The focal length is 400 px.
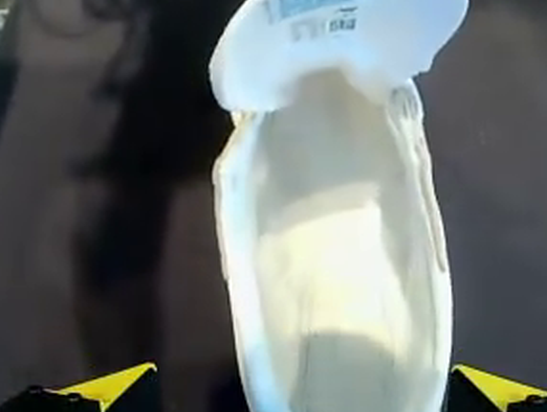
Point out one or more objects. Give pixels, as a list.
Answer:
- shoe (337, 273)

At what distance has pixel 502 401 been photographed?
7.6cm

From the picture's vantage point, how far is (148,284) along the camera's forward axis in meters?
0.246

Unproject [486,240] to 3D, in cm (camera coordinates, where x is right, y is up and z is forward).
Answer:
(13.2, -2.0, 22.4)

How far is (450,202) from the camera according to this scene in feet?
0.773

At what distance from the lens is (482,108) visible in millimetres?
254

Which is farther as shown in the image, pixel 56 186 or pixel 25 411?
pixel 56 186

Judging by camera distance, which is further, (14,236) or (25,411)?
(14,236)

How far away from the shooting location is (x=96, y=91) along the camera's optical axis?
12.12 inches

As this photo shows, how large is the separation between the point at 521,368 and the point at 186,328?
0.679 ft

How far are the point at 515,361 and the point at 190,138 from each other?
259 millimetres

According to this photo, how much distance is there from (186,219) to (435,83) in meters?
0.198

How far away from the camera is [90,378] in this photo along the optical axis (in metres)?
0.231

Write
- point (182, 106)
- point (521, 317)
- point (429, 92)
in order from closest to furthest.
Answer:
point (521, 317), point (429, 92), point (182, 106)

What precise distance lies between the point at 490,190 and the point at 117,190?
0.254 meters

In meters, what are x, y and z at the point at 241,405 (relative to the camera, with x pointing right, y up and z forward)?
(-0.020, -0.115, 0.214)

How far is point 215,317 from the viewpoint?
234mm

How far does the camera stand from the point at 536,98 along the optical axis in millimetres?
251
